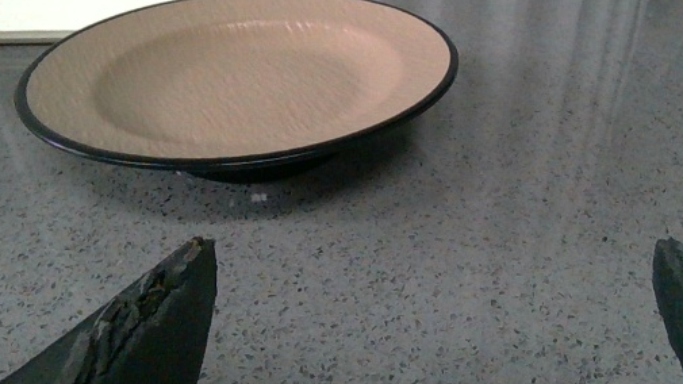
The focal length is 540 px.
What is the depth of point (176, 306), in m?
0.083
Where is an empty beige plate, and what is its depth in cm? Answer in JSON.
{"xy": [237, 73], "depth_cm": 33.0}
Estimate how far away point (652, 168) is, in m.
0.288
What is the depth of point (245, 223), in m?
0.242
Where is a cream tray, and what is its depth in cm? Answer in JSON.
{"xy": [27, 6], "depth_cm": 50.7}
